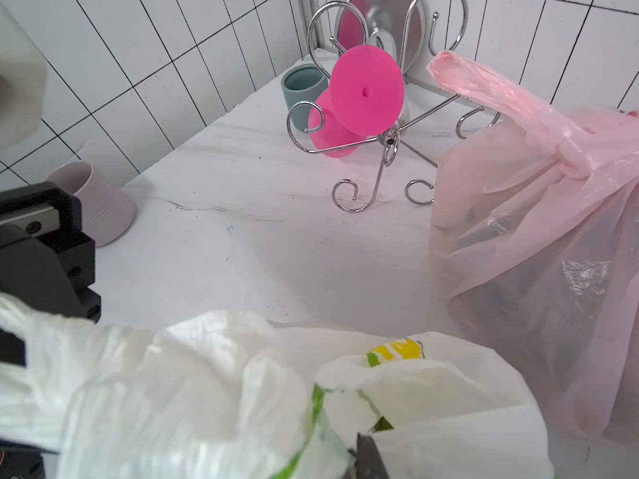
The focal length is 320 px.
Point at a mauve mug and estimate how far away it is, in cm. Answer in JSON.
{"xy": [107, 207], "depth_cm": 49.1}
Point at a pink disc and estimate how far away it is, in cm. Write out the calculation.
Pixel: (366, 81)
Edges: (331, 99), (403, 81)
Apparent span = √((403 - 331)² + (99 - 81)²) = 74 px
Physical span ≈ 7.4 cm
Depth = focal length × physical span / apparent span = 320 × 7.4 / 74 = 32.0 cm
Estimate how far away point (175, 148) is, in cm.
66.5
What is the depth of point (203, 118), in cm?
67.7
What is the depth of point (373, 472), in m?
0.077
